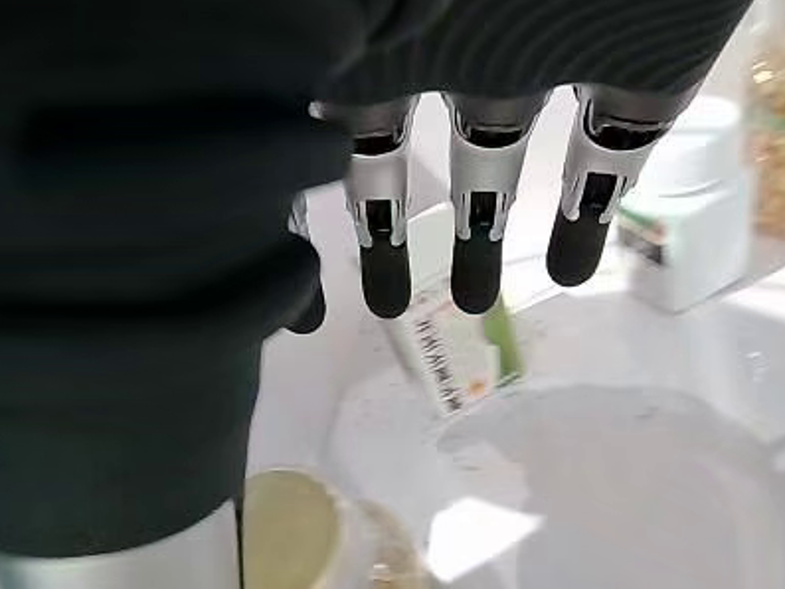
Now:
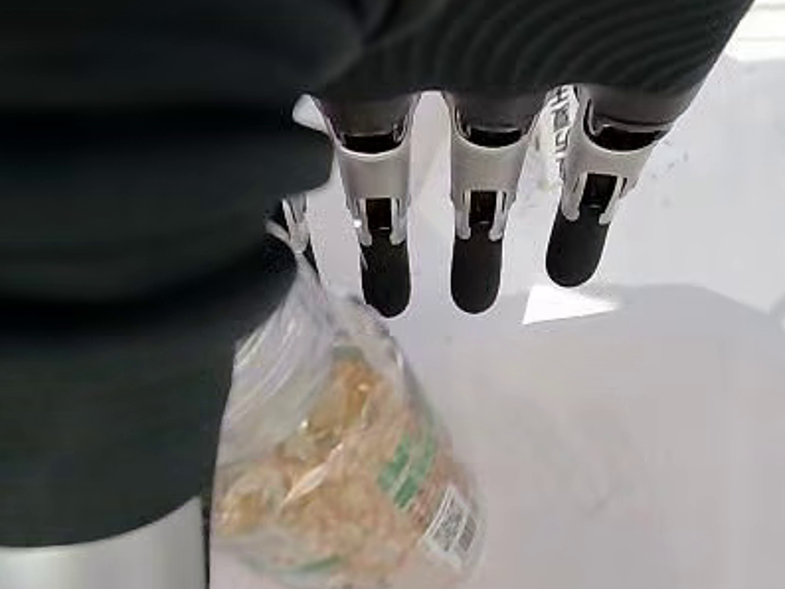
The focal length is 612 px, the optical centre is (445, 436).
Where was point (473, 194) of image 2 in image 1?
on the gripper
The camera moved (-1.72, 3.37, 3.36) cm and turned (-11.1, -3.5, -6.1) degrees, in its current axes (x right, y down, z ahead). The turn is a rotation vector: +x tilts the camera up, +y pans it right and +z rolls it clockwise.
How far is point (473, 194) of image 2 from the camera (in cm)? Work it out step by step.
Match in image 1: it moves with the camera, so can't triangulate
Depth by eye: about 13.3 cm
